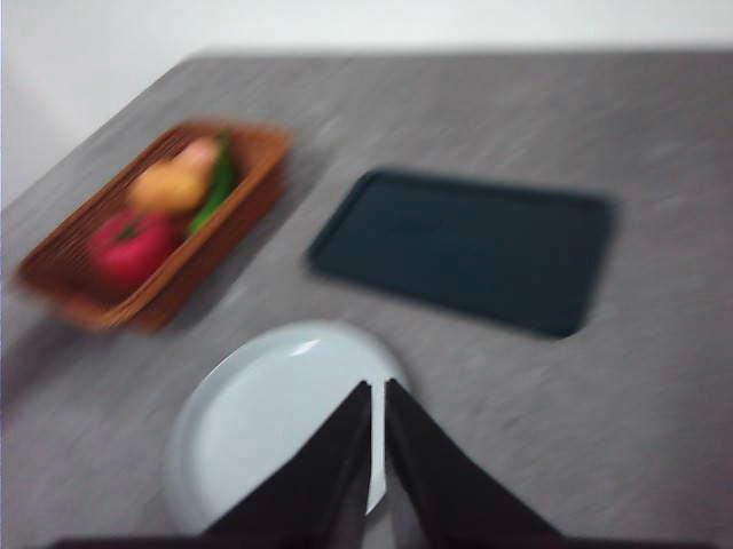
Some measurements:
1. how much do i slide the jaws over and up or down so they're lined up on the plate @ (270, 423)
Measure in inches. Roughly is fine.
The planar move that aligns the end effector with the plate @ (270, 423) is 3 inches left and 7 inches down.
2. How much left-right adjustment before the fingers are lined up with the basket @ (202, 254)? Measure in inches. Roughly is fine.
To line the gripper up with the basket @ (202, 254), it needs to move 7 inches left.
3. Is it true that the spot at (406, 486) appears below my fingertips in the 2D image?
Yes.
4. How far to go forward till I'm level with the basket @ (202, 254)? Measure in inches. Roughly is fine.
Measured along the approach axis, the fingertips are short of the basket @ (202, 254) by 15 inches.
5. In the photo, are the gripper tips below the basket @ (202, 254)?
Yes.
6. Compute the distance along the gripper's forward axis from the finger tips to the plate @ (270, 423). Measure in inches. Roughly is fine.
Projected onto the approach axis, the distance from the fingertips to the plate @ (270, 423) comes to 9 inches.
